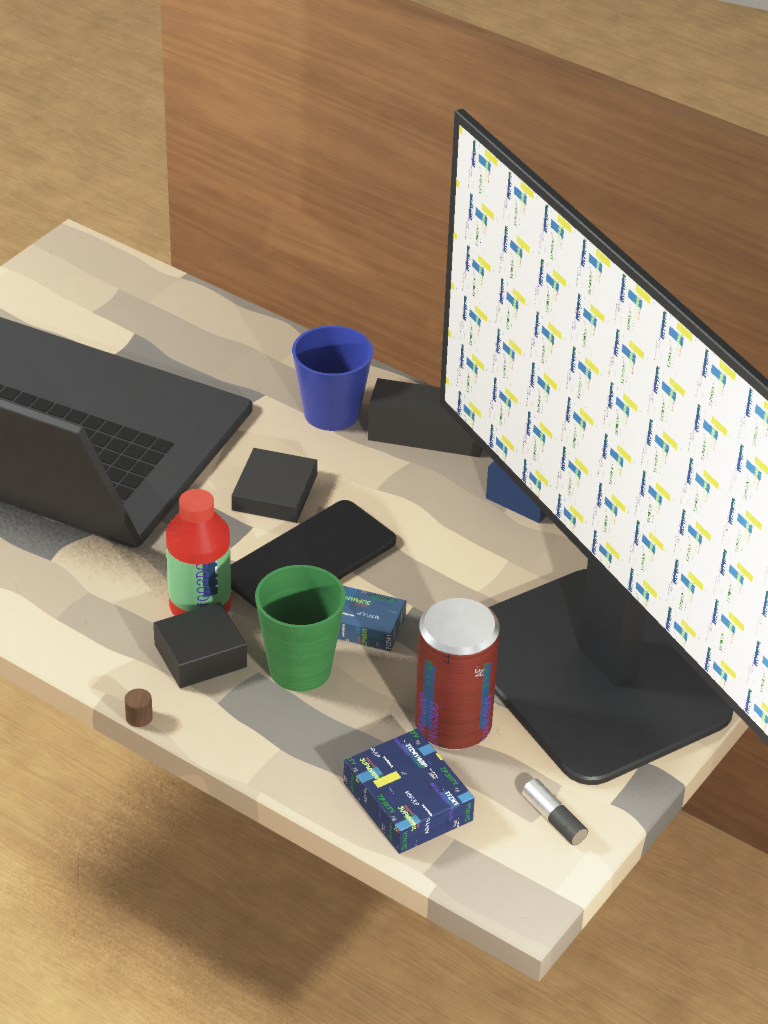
**What's the straight distance from the phone @ (317,544) over to the spot at (359,522) in cm? Digits only.**
5

**Depth estimate for the box @ (408,790), please. (in cm) Digits only.**
198

**In the actual world, the box @ (408,790) is how far from the cylinder @ (138,707) in cm? Digits only.**
24

